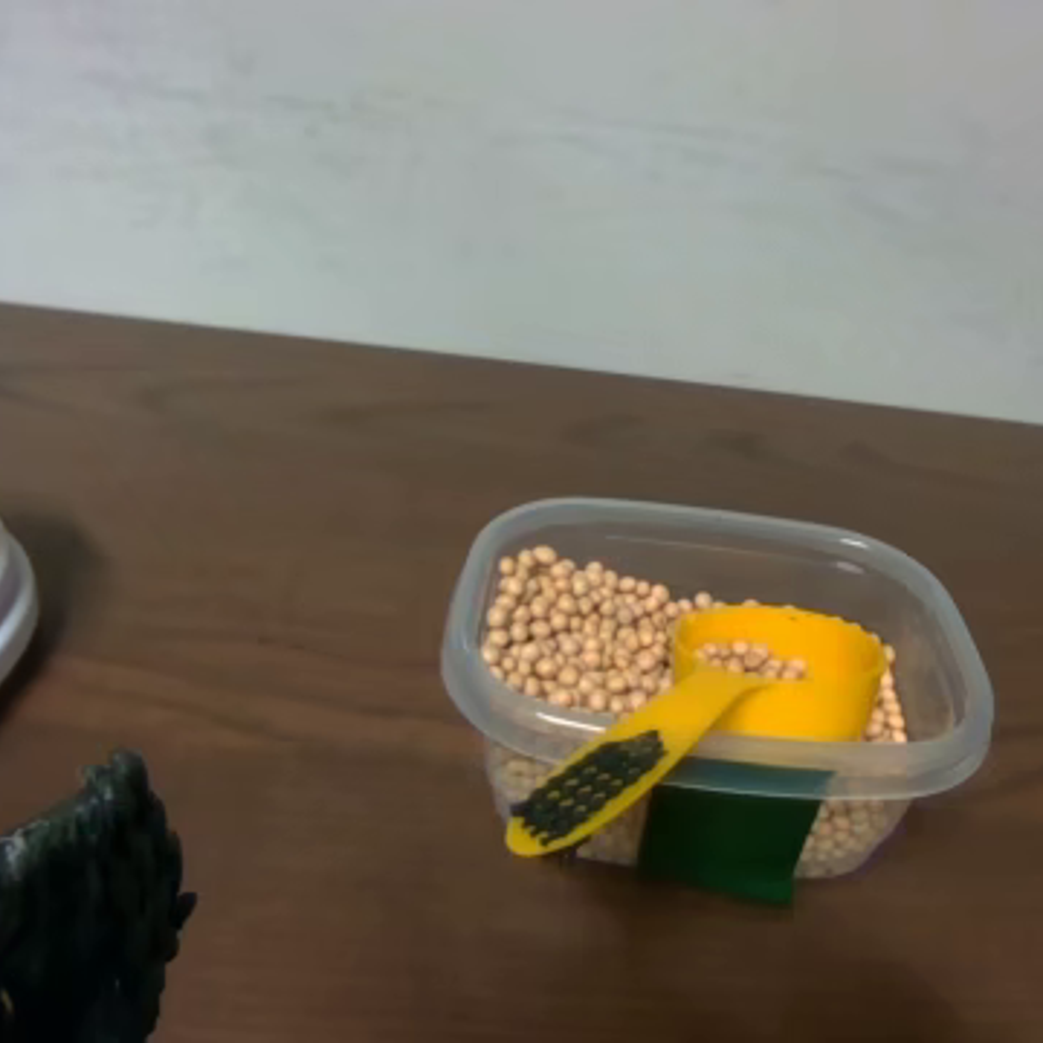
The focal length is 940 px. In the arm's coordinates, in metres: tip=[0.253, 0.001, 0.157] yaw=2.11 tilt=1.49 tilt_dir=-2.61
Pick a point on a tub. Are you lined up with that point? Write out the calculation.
Tub: pixel (945, 728)
Going straight down, the gripper lands: below the image
Error right in the image ~ 0.104 m
Error up in the image ~ 0.145 m
Image right, in the arm's axes = (cos(yaw), sin(yaw)) = (cos(2.11), sin(2.11)) = (-0.513, 0.858)
Image up, in the arm's axes = (-sin(yaw), cos(yaw)) = (-0.858, -0.513)
Move = error right * image right + error up * image up = 0.104 * (-0.513, 0.858) + 0.145 * (-0.858, -0.513) = (-0.178, 0.015) m
New position = tip + move = (0.253, 0.001) + (-0.178, 0.015) = (0.075, 0.016) m
Length of the move = sqrt((-0.178)**2 + 0.015**2) = 0.179 m
Lined up (within 0.02 m)? 0.179 >= 0.02, so no
